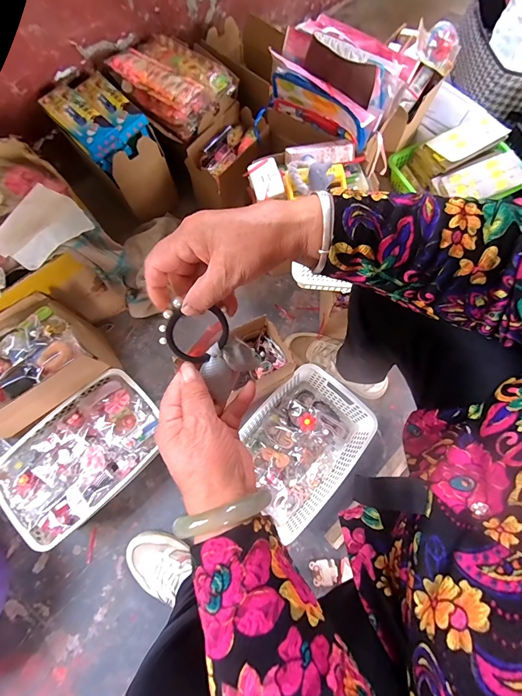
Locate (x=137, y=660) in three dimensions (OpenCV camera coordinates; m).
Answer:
(-0.224, 0.568, 0.637)

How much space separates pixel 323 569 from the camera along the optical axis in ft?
2.163

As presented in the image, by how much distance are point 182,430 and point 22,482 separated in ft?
1.812

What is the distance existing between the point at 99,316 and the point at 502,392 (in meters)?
0.747

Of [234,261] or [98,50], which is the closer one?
[234,261]

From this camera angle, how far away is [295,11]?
43.79 inches

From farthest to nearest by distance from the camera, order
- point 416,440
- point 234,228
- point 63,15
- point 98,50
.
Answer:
point 98,50 → point 63,15 → point 416,440 → point 234,228

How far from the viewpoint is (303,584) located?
248 mm

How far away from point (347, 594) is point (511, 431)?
0.922 feet

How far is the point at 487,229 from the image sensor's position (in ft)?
0.837

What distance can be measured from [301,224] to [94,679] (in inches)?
33.53

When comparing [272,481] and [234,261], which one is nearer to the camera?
[234,261]

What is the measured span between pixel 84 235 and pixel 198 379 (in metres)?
0.493

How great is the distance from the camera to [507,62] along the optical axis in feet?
3.335

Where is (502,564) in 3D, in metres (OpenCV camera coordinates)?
(0.135, 0.121, 0.191)

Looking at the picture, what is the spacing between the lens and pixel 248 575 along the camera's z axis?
22.3 cm

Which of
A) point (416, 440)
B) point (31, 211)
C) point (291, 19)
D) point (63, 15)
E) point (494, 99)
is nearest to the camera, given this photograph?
point (416, 440)

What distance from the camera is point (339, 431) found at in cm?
71.6

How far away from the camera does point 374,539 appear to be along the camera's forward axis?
0.386 meters

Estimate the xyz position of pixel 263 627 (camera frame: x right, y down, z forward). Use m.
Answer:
(0.002, 0.171, 0.213)

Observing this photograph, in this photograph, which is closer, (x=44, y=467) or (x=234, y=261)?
(x=234, y=261)

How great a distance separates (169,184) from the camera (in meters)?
0.867

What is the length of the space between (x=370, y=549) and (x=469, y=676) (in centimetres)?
21.2
